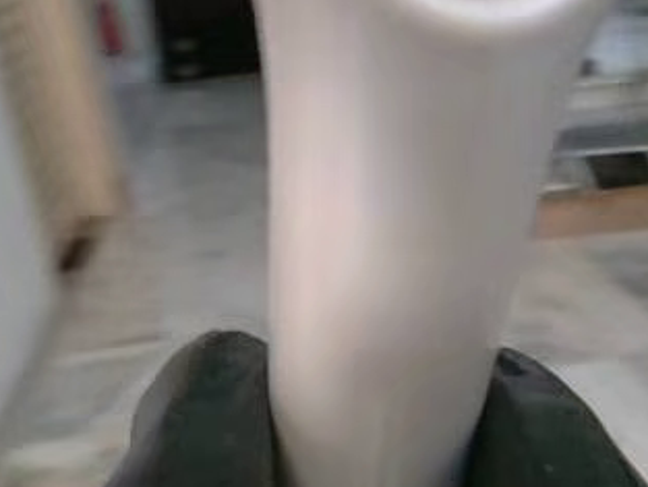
| dist point (417, 179) to point (282, 309) (millimeters) | 18 |
| lens-to-point (342, 239) distance (millimeters) | 64 |
| point (415, 390) to point (539, 483) straight line (millimeters) | 12 |
| point (539, 483) camera depth (millimeters) | 66 |
| measured depth of point (591, 461) (millimeters) | 68 |
